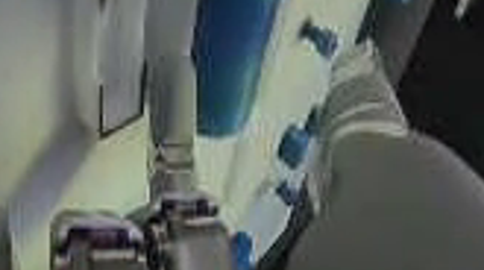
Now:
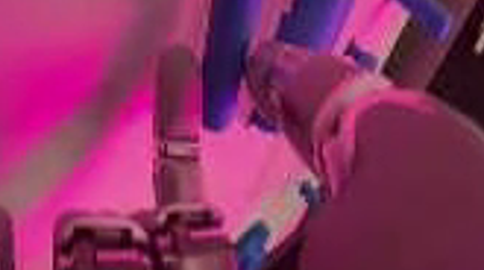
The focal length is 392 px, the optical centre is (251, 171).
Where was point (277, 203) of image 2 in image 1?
[253, 207]
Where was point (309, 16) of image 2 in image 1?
out of view
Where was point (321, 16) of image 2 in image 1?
out of view
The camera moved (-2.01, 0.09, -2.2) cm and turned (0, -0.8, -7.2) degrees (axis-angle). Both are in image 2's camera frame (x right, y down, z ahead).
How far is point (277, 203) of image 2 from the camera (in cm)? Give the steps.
In image 1: (253, 207)
Lens distortion: too large to triangulate
Estimated depth ≈ 35.3 cm
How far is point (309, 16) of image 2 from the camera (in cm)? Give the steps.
In image 1: out of view, so can't triangulate
Estimated depth ≈ 14.1 cm
